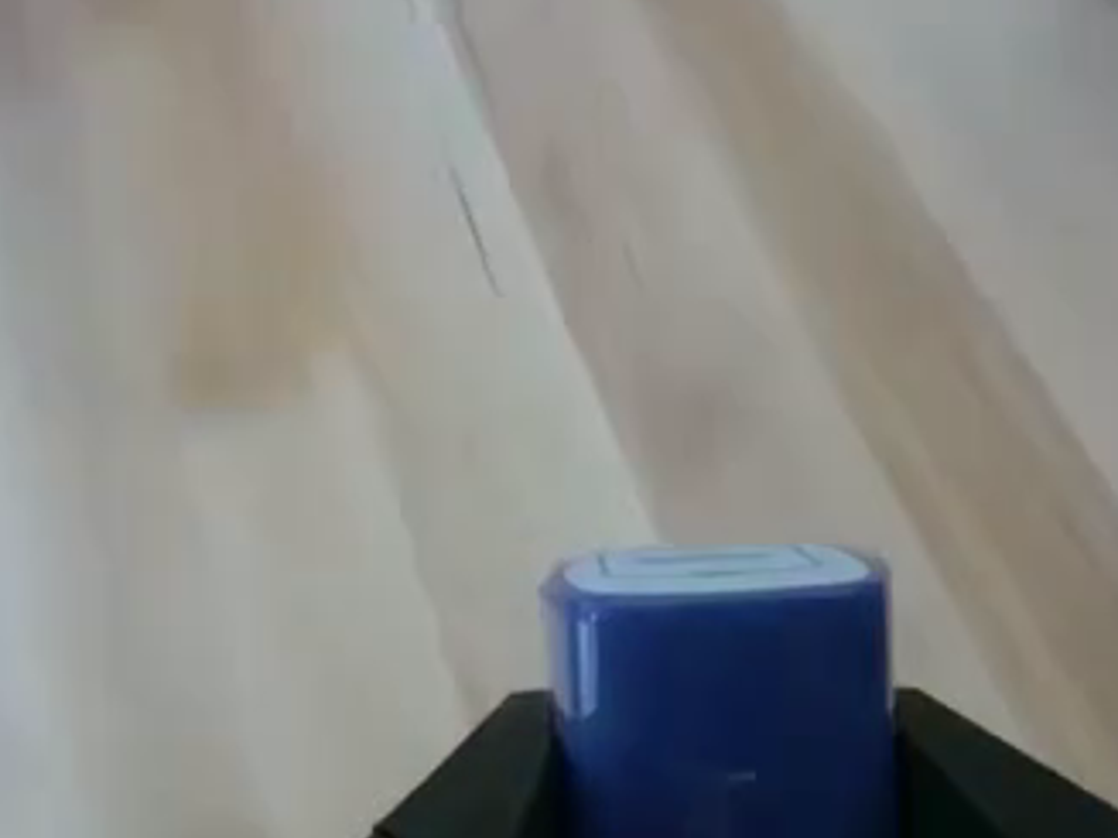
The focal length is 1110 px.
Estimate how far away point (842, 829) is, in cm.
8.7
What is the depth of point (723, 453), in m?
0.212
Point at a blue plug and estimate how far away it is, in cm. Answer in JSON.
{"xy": [723, 644], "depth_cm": 8.6}
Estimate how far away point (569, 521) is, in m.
0.214
